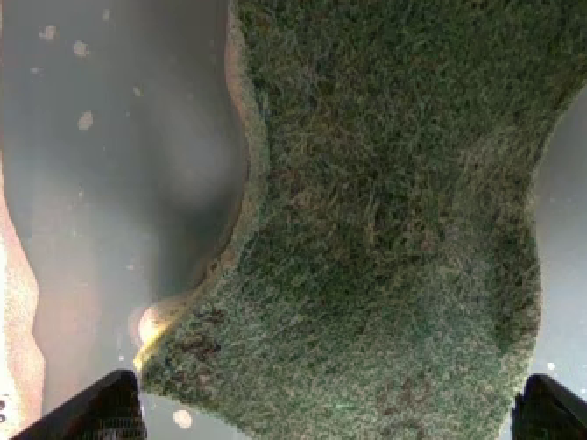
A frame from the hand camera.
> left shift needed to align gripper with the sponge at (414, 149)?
No
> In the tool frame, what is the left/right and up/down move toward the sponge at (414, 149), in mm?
14 right; 40 up
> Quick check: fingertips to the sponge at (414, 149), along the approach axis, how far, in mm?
15
